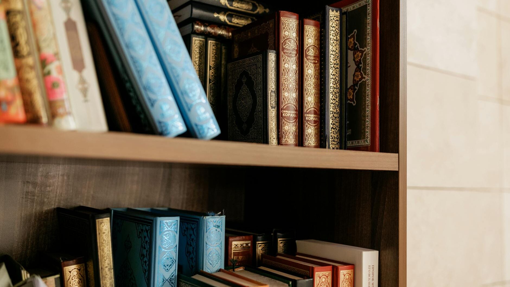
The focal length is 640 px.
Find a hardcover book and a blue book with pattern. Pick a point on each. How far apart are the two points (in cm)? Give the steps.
Hardcover book: at (331, 79), depth: about 113.7 cm
Blue book with pattern: at (198, 240), depth: about 113.8 cm
Difference across the image: about 37.2 cm
Depth difference = 113.8 - 113.7 = 0.1 cm
Straight-line distance = sqrt(difference across the image^2 + depth difference^2) = sqrt(37.2^2 + 0.1^2) = 37.2 cm
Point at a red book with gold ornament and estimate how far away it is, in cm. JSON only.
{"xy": [287, 64], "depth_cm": 111.3}
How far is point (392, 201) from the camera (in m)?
1.162
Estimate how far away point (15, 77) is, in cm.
82.0
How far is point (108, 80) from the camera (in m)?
0.946
